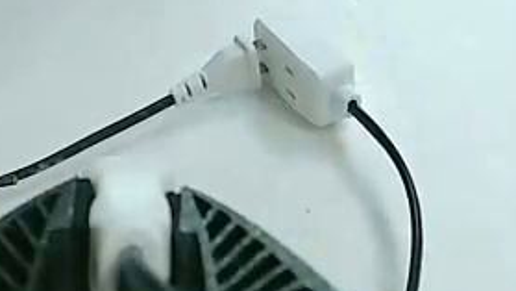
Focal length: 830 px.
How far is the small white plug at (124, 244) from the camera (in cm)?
12.6
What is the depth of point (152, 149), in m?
0.342
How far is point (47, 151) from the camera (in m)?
0.350
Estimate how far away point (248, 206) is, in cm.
31.2
